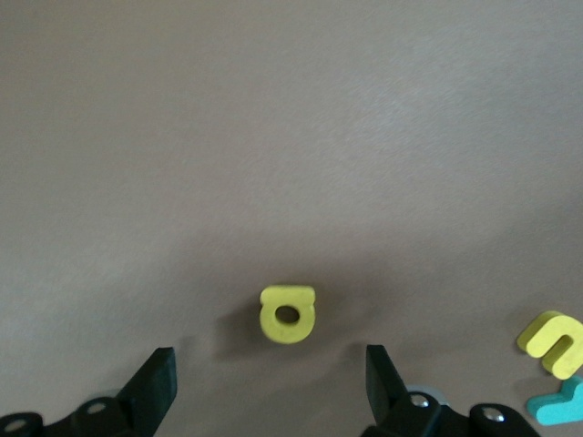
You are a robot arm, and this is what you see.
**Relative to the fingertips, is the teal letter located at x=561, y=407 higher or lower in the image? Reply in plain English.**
The teal letter located at x=561, y=407 is lower in the image.

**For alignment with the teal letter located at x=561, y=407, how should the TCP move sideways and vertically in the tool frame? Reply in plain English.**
Go 12.6 cm to the right and 1.6 cm down.

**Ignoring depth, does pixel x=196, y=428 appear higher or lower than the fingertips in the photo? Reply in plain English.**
In the photo, pixel x=196, y=428 appears lower than the fingertips.

